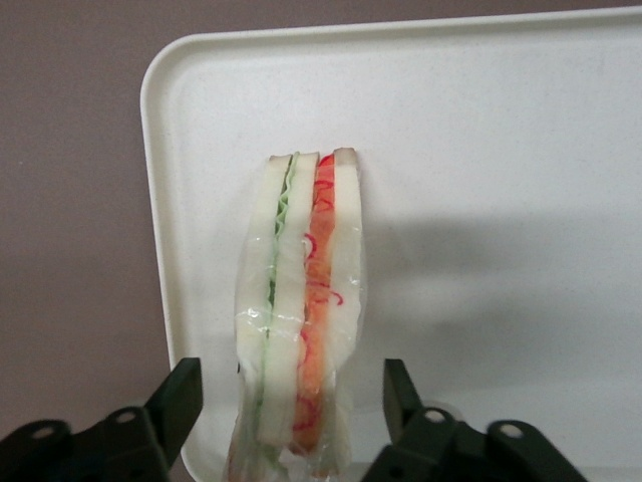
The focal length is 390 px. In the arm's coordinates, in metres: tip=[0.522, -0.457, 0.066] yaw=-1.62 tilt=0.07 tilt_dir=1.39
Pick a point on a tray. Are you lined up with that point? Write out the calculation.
Tray: at (482, 181)
Going straight down, the gripper lands at: (294, 370)
Offset right in the picture ≈ 0.093 m
Offset up in the picture ≈ 0.078 m
Picture right, in the arm's axes = (cos(yaw), sin(yaw)) = (cos(-1.62), sin(-1.62)) = (-0.049, -0.999)
Picture up, in the arm's axes = (-sin(yaw), cos(yaw)) = (0.999, -0.049)
Move = offset right × picture right + offset up × picture up = 0.093 × (-0.049, -0.999) + 0.078 × (0.999, -0.049) = (0.073, -0.097) m
New position = tip + move = (0.522, -0.457) + (0.073, -0.097) = (0.595, -0.554) m
Distance to move = √(0.073² + (-0.097)²) = 0.121 m
Lined up (within 0.02 m)? 0.121 ≥ 0.02, so no
